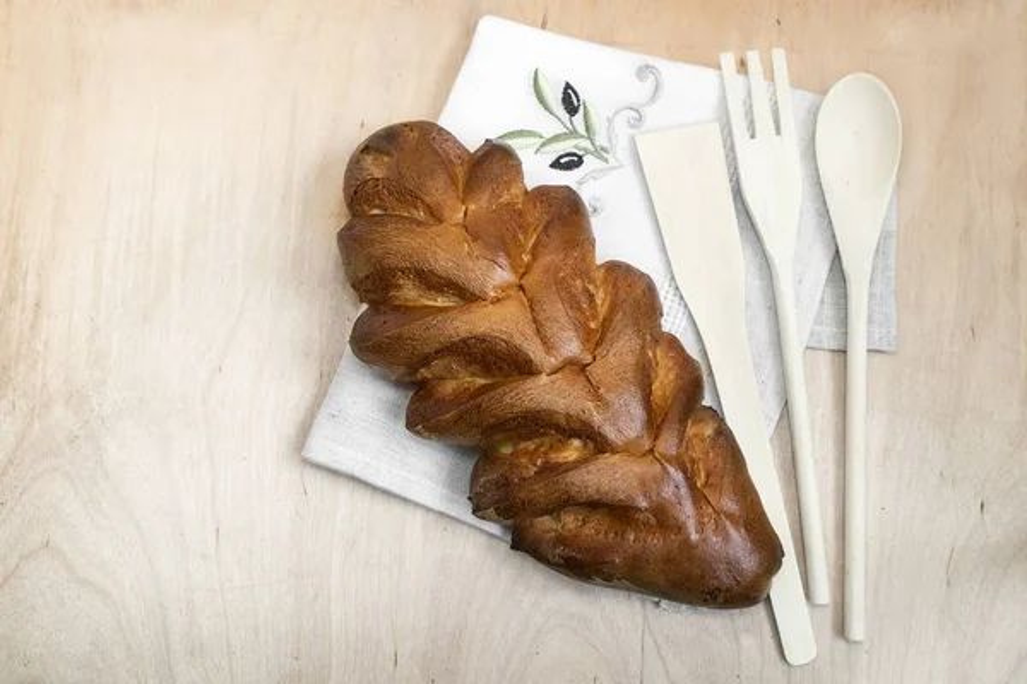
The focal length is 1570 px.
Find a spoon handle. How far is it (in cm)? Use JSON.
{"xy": [858, 460], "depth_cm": 83.2}
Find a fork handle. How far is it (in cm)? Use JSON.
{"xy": [801, 436], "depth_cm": 83.0}
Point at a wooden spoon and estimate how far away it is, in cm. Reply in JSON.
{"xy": [858, 233], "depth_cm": 84.9}
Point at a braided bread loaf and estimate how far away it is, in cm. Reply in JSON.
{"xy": [548, 371], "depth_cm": 76.2}
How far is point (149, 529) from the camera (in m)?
0.849
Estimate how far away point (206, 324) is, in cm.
86.9
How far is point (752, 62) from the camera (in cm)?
87.2
